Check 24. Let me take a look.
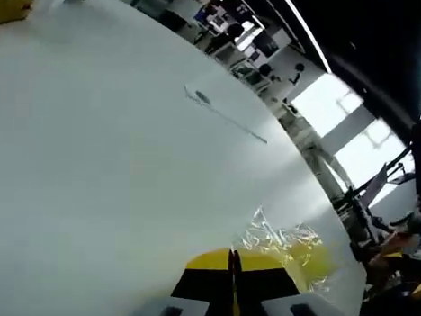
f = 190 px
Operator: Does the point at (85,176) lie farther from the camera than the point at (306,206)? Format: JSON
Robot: {"estimate": false}
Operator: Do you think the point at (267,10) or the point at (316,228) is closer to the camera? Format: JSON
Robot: {"estimate": "point at (316,228)"}
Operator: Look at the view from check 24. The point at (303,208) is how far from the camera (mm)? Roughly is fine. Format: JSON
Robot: {"estimate_mm": 414}
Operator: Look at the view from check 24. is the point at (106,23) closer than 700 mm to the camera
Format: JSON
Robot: {"estimate": true}
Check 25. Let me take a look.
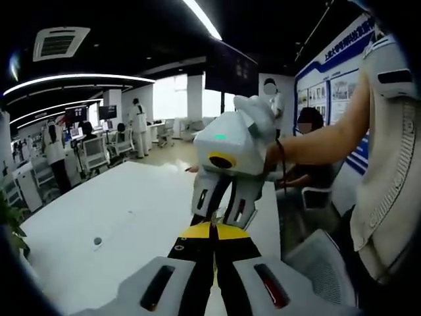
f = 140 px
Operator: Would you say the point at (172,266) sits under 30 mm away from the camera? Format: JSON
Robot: {"estimate": false}
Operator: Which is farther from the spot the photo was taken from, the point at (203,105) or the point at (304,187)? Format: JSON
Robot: {"estimate": "point at (203,105)"}
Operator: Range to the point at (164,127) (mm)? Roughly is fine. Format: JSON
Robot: {"estimate_mm": 4506}
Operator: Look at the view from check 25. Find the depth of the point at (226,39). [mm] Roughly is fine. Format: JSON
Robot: {"estimate_mm": 2286}
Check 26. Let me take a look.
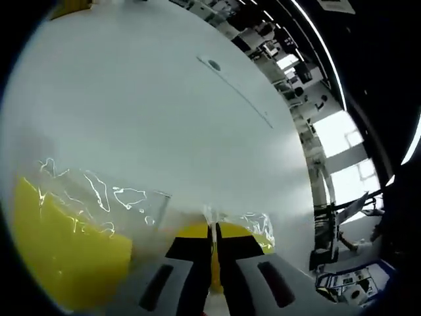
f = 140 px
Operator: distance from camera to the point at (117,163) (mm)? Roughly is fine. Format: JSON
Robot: {"estimate_mm": 98}
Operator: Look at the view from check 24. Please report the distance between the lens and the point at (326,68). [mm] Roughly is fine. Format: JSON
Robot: {"estimate_mm": 4479}
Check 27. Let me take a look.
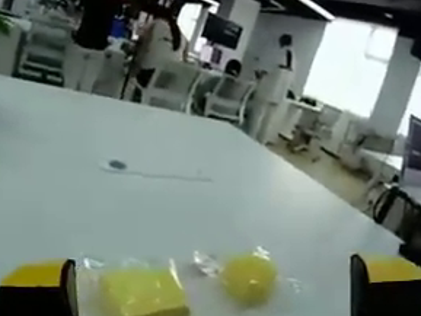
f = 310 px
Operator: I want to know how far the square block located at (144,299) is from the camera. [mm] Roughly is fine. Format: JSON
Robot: {"estimate_mm": 305}
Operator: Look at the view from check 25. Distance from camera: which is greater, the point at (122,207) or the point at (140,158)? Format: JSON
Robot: {"estimate": "point at (140,158)"}
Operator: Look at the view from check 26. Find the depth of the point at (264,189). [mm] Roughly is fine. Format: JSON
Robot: {"estimate_mm": 236}
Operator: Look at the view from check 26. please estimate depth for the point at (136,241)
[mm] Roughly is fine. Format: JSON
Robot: {"estimate_mm": 84}
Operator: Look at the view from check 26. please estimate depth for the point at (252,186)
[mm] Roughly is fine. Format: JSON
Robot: {"estimate_mm": 214}
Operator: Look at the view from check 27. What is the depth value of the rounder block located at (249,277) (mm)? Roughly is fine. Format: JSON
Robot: {"estimate_mm": 403}
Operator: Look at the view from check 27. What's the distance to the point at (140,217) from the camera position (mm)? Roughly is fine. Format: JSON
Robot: {"estimate_mm": 518}
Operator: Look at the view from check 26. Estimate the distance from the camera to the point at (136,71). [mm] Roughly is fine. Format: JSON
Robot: {"estimate_mm": 136}
